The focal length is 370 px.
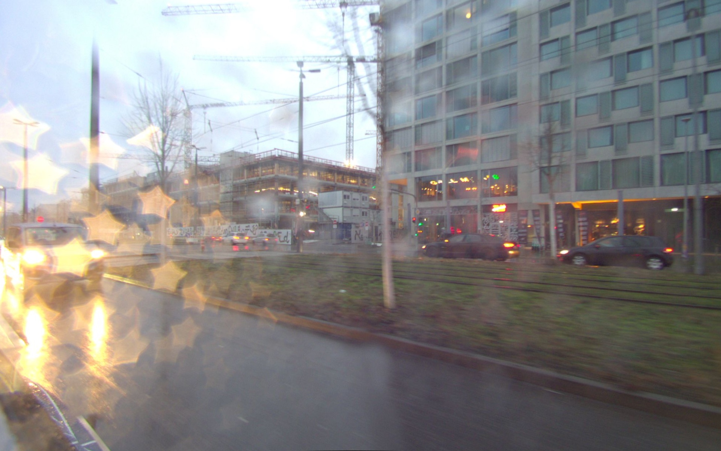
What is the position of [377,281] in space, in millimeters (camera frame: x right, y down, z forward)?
(629, 1524, 10256)

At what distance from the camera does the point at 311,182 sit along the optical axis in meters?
79.9

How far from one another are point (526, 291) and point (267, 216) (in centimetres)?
6983

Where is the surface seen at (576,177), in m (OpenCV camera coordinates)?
(19.43, -3.98, 32.81)

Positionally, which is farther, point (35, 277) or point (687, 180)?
point (687, 180)

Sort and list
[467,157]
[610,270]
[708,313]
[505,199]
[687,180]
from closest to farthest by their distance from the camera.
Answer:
[708,313], [610,270], [687,180], [505,199], [467,157]

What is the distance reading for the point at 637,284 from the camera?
9.18m

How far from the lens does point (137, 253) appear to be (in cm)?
2272

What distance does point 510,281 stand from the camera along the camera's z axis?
1019cm

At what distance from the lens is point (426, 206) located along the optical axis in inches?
1761

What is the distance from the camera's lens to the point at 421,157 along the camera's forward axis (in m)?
45.6

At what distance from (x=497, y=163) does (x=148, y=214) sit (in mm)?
40723

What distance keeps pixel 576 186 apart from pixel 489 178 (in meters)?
8.90

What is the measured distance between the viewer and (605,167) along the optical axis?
31240 millimetres

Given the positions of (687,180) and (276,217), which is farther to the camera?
(276,217)

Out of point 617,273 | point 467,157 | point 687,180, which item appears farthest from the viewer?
point 467,157

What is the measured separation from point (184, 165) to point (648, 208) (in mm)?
35015

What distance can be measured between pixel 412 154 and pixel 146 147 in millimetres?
36479

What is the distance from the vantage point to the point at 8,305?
312 inches

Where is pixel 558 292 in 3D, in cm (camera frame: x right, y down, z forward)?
(432, 141, 794)

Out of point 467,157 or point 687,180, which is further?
point 467,157

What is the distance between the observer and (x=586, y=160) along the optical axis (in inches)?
1265

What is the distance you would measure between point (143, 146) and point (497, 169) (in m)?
34.7
